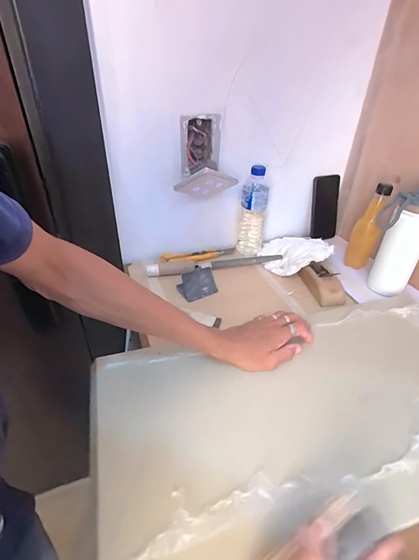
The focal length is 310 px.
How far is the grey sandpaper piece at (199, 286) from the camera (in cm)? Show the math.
Opposite edges: (177, 291), (214, 278)
True size ≈ 8.0 cm
Size in pixels = sqrt((214 - 177)^2 + (291 - 278)^2) = 39 px
Depth = focal length * true size / size in pixels = 310 * 8.0 / 39 = 63.6 cm
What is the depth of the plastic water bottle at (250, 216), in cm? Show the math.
Opposite edges: (258, 164), (247, 256)
True size ≈ 22.5 cm
Size in pixels = sqrt((258 - 247)^2 + (256 - 164)^2) = 93 px
Depth = focal length * true size / size in pixels = 310 * 22.5 / 93 = 75.0 cm
